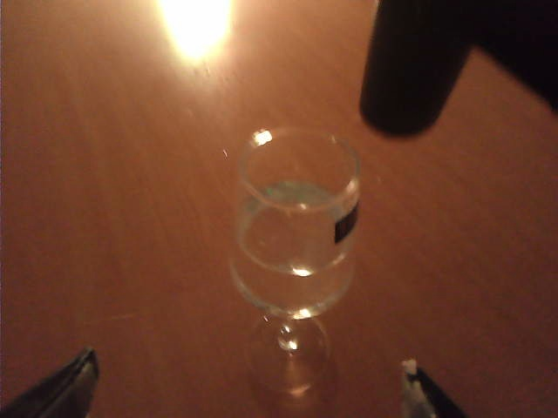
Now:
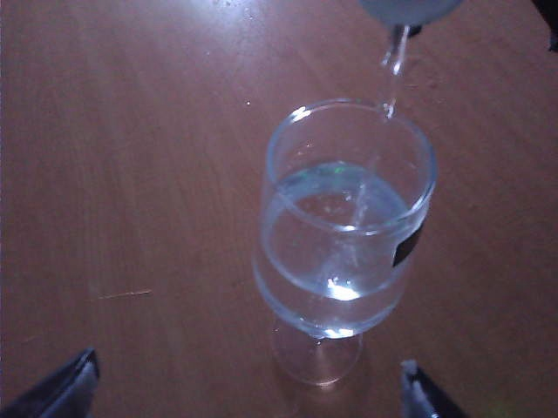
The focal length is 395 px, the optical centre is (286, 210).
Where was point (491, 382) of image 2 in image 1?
[445, 383]
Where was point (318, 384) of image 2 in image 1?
[290, 392]
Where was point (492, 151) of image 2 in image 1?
[436, 189]
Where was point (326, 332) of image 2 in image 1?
[292, 313]
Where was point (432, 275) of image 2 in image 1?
[389, 293]
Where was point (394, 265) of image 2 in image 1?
[336, 243]
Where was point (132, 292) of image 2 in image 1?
[117, 317]
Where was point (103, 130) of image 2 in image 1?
[93, 177]
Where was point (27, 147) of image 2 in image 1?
[21, 193]
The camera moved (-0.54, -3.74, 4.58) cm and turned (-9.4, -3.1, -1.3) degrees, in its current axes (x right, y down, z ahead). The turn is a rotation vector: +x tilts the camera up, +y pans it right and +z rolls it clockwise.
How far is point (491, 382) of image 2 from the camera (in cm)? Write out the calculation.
Same point in image 1: (445, 383)
Lens distortion: small
Corrected for the turn = (445, 383) rotated by (9.4, 3.1, 1.3) degrees = (457, 317)
Shift in y = 317 − 382 = -65 px
Pixels from centre = 317 − 210 = 107 px
Depth = (focal length × move down − pixels from centre × move ahead) ÷ shift = (395 × (-3.74) − 107 × 4.58) ÷ (-65) = (-1477.3 − 490.06) ÷ (-65) = -1967.36 ÷ (-65) = 30.3 cm
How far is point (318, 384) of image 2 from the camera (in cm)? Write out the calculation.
Same point in image 1: (290, 392)
Lens distortion: small
Corrected for the turn = (290, 392) rotated by (9.4, 3.1, 1.3) degrees = (307, 319)
Shift in y = 319 − 384 = -65 px
Pixels from centre = 319 − 210 = 109 px
Depth = (focal length × move down − pixels from centre × move ahead) ÷ shift = (395 × (-3.74) − 109 × 4.58) ÷ (-65) = (-1477.3 − 499.22) ÷ (-65) = -1976.52 ÷ (-65) = 30.4 cm
